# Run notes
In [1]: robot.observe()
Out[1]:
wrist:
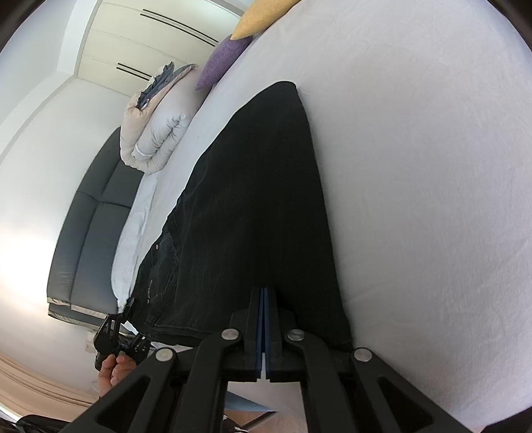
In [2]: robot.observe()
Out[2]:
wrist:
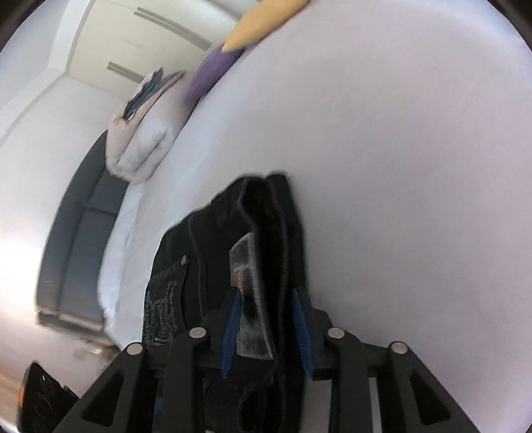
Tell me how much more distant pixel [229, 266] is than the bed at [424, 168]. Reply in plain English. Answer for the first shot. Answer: Compared with the bed at [424, 168], pixel [229, 266] is farther from the lens by 0.071 m.
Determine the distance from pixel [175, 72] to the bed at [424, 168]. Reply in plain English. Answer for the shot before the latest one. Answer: Taking depth into account, pixel [175, 72] and the bed at [424, 168] are 1.432 m apart.
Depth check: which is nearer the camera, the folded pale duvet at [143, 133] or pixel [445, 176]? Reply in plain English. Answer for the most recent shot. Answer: Between pixel [445, 176] and the folded pale duvet at [143, 133], the nearer to the camera turns out to be pixel [445, 176].
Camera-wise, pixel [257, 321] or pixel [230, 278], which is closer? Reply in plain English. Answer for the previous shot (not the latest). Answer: Depth-wise, of pixel [257, 321] and pixel [230, 278], the nearer is pixel [257, 321].
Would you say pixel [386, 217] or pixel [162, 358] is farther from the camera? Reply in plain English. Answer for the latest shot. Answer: When pixel [386, 217] and pixel [162, 358] are compared by camera distance, the farther is pixel [386, 217].
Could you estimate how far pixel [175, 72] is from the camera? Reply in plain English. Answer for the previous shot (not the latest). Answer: From the look of it, pixel [175, 72] is 1.030 m from the camera.
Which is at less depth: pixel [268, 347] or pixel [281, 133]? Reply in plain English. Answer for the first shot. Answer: When pixel [268, 347] and pixel [281, 133] are compared by distance to the camera, the closer is pixel [268, 347].
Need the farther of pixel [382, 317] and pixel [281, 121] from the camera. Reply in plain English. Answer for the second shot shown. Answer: Measured from the camera, the farther of pixel [382, 317] and pixel [281, 121] is pixel [281, 121].
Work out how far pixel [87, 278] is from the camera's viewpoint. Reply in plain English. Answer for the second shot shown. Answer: Pixel [87, 278] has a depth from the camera of 1.103 m.
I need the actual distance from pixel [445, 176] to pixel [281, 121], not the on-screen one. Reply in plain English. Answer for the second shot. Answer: The actual distance between pixel [445, 176] and pixel [281, 121] is close to 0.189 m.
